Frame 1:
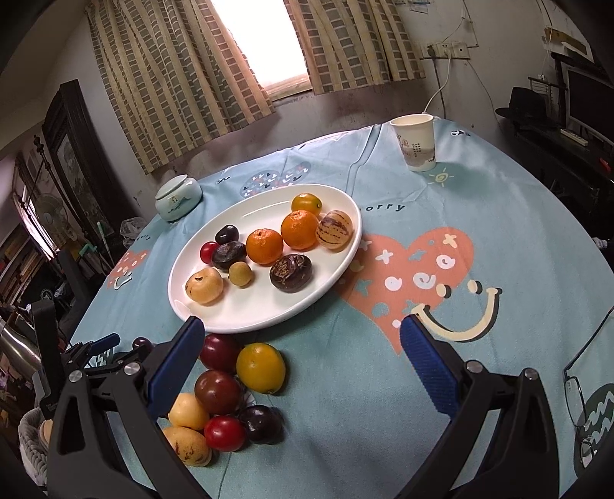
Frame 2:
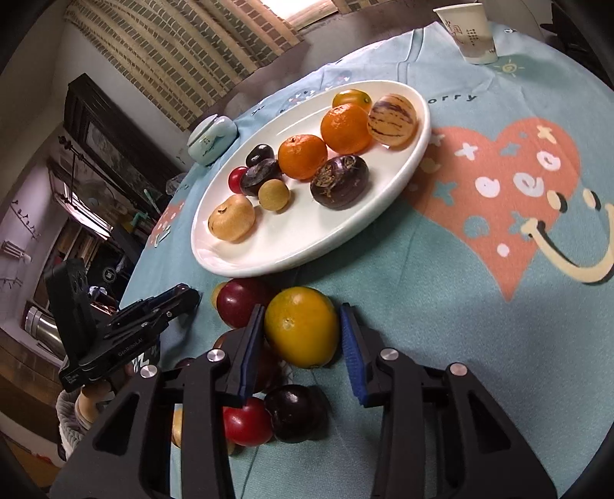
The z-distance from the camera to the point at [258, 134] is 29 cm.
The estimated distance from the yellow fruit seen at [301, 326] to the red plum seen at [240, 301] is 5 cm.
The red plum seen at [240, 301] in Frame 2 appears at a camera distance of 14 cm.
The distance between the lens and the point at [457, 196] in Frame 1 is 25 cm.
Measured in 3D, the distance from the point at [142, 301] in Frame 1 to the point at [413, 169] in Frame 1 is 50 cm.
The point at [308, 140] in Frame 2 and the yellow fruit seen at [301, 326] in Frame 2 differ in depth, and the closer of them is the yellow fruit seen at [301, 326] in Frame 2.
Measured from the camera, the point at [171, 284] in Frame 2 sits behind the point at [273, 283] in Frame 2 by 12 cm.
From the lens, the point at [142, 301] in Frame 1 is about 32 cm away.
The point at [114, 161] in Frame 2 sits 125 cm from the camera.
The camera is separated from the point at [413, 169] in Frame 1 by 34 cm.
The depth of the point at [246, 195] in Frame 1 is 48 cm.
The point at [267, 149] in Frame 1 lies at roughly 110 cm from the camera.
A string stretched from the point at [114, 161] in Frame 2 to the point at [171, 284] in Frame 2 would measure 173 cm.
